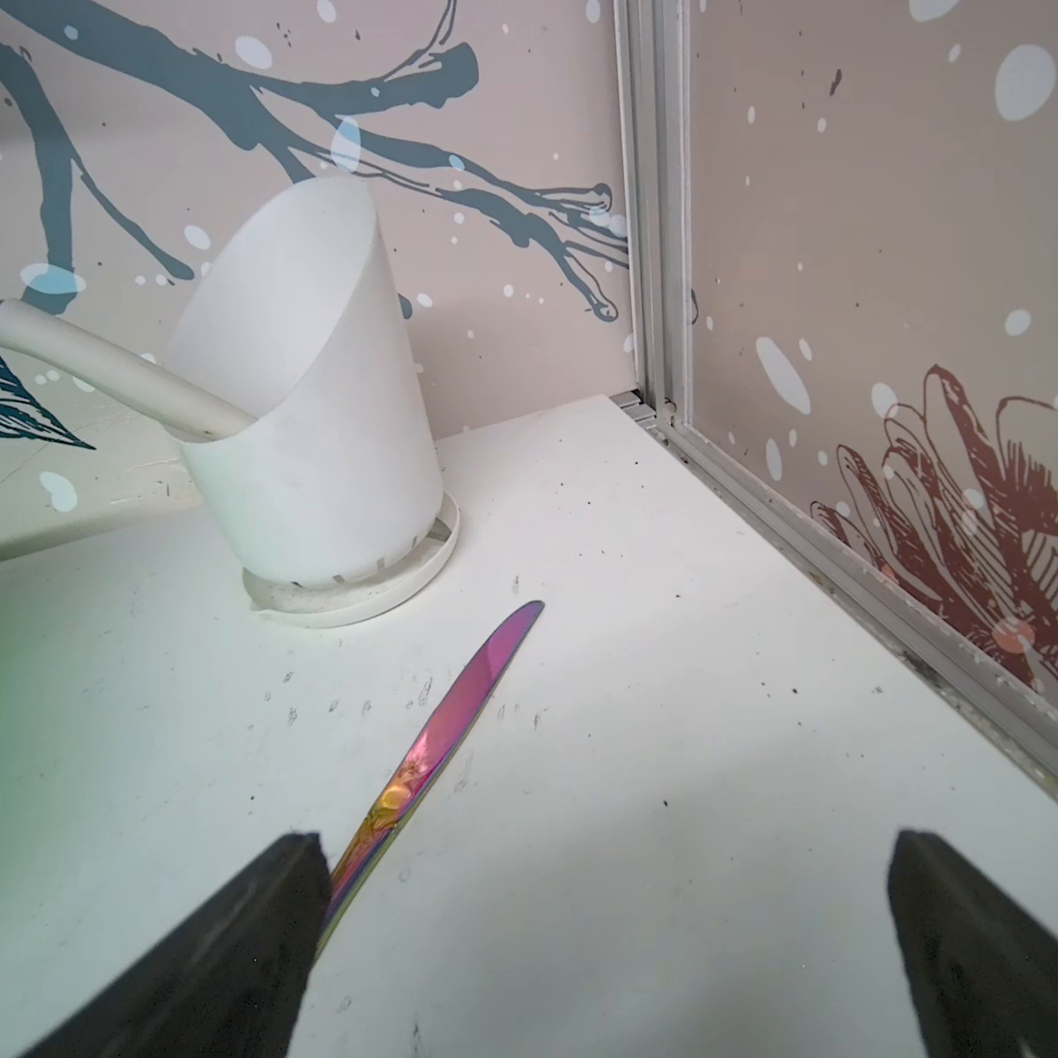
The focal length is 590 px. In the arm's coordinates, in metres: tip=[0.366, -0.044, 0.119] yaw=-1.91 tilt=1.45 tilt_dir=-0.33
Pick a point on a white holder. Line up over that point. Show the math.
White holder: at (311, 441)
Where the gripper would land: below the picture
Error right in the picture ≈ -0.129 m
Error up in the picture ≈ 0.182 m
Picture right, in the arm's axes = (cos(yaw), sin(yaw)) = (cos(-1.91), sin(-1.91)) = (-0.333, -0.943)
Picture up, in the arm's axes = (-sin(yaw), cos(yaw)) = (0.943, -0.333)
Move = error right × picture right + error up × picture up = -0.129 × (-0.333, -0.943) + 0.182 × (0.943, -0.333) = (0.215, 0.061) m
Goal = tip + move = (0.366, -0.044) + (0.215, 0.061) = (0.581, 0.017) m
Length of the move = √(0.215² + 0.061²) = 0.223 m
Lined up to begin with (within 0.02 m)? 0.223 ≥ 0.02, so no
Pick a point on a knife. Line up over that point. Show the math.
Knife: at (460, 704)
Where the gripper would land: below the picture
Error right in the picture ≈ -0.070 m
Error up in the picture ≈ 0.125 m
Picture right, in the arm's axes = (cos(yaw), sin(yaw)) = (cos(-1.91), sin(-1.91)) = (-0.333, -0.943)
Picture up, in the arm's axes = (-sin(yaw), cos(yaw)) = (0.943, -0.333)
Move = error right × picture right + error up × picture up = -0.070 × (-0.333, -0.943) + 0.125 × (0.943, -0.333) = (0.141, 0.024) m
Goal = tip + move = (0.366, -0.044) + (0.141, 0.024) = (0.507, -0.020) m
Length of the move = √(0.141² + 0.024²) = 0.143 m
Lined up to begin with (within 0.02 m)? 0.143 ≥ 0.02, so no
